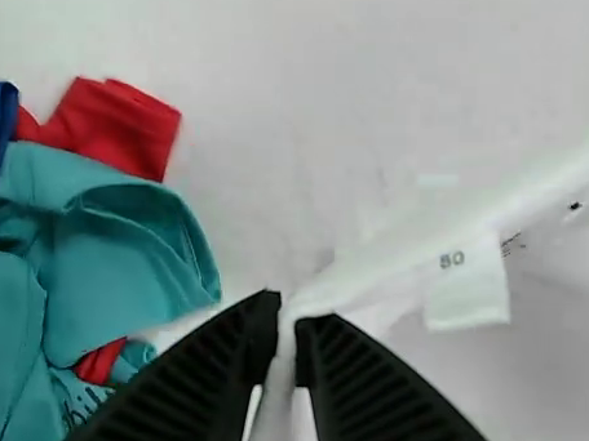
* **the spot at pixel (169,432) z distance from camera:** 9 cm
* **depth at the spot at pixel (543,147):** 28 cm
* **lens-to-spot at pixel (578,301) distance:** 28 cm
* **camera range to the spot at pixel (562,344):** 28 cm
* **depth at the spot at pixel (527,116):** 28 cm
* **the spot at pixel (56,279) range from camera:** 28 cm
